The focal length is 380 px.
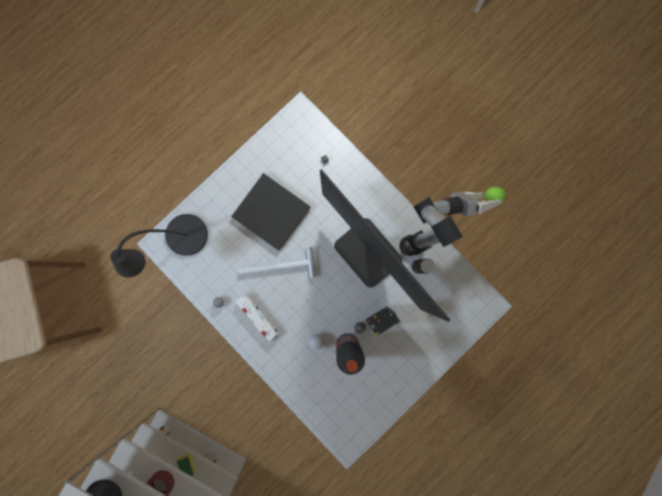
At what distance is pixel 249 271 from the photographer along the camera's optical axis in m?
1.388

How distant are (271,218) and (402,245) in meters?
0.485

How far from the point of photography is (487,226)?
7.253 ft

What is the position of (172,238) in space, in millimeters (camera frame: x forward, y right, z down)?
(1403, -580, -36)

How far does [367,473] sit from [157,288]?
156.8 centimetres

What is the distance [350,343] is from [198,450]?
1.474 meters

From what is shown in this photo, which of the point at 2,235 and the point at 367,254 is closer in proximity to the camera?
the point at 367,254

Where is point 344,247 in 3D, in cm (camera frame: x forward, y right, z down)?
(140.8, 5.1, -0.2)

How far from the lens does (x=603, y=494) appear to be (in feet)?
6.952

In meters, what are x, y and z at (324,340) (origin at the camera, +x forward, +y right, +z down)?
(1.365, -0.024, 0.329)

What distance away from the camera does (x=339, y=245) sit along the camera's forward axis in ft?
4.621

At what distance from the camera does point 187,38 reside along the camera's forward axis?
2.282 metres

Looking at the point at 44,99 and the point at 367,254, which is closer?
the point at 367,254

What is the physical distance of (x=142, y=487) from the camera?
157.5 centimetres

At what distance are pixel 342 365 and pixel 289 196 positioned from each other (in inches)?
24.67

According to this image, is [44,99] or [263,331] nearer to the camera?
[263,331]

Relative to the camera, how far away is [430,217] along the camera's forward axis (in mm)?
1104

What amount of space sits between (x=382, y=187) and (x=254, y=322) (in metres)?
0.677

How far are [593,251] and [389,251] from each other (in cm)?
182.6

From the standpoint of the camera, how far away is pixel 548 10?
2.289m

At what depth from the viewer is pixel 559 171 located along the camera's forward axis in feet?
7.315
